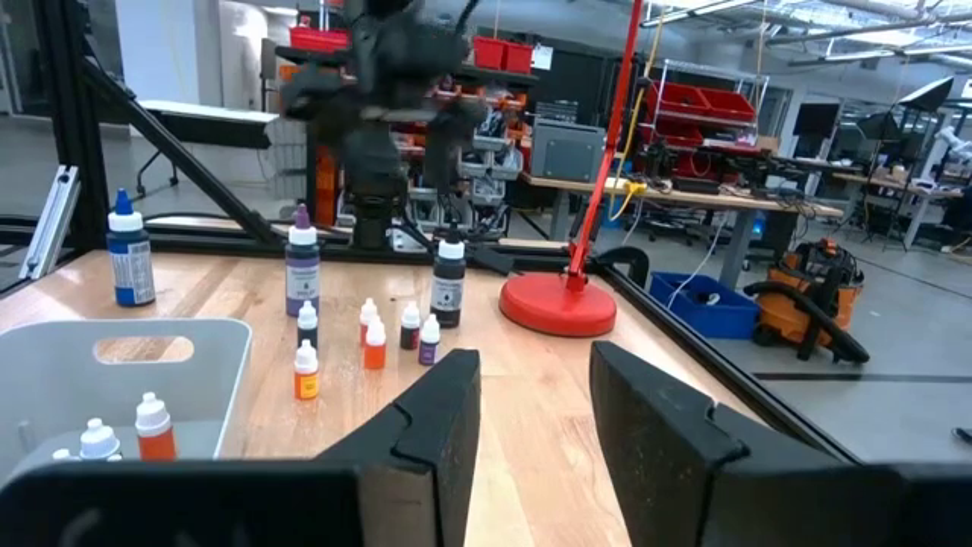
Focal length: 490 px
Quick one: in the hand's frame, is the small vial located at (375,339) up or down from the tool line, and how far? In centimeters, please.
Down: 15.1 centimeters
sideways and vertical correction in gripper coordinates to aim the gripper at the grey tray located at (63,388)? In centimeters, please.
Left: 29.0 centimeters; down: 12.3 centimeters
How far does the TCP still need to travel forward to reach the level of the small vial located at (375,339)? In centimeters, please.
30.0 centimeters
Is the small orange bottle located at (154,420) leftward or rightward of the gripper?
Left
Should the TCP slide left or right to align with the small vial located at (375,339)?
Left
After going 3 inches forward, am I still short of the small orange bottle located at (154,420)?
Yes
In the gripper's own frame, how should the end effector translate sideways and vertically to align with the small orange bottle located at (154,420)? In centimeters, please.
Left: 21.5 centimeters; down: 12.9 centimeters
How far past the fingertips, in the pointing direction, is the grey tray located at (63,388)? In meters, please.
0.176 meters
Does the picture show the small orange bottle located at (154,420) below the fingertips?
Yes
